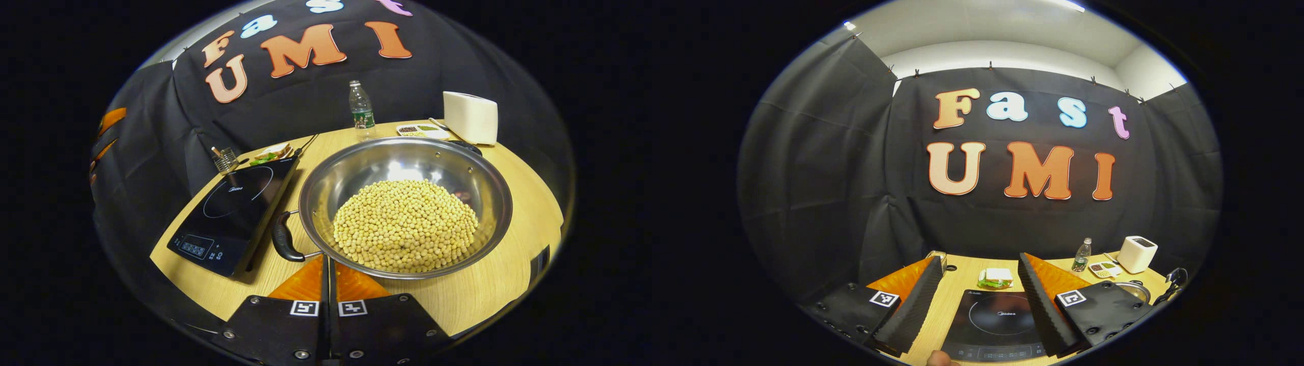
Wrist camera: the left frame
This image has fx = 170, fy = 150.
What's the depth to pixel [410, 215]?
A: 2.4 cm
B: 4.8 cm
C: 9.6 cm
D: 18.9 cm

D

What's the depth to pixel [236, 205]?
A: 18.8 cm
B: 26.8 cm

B

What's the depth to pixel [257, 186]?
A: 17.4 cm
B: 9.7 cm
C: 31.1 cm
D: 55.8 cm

C

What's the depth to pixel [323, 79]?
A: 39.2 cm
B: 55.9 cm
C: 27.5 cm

B

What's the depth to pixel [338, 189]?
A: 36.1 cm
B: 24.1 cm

B

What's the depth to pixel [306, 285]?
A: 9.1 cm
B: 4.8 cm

A

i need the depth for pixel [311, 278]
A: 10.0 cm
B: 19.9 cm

A

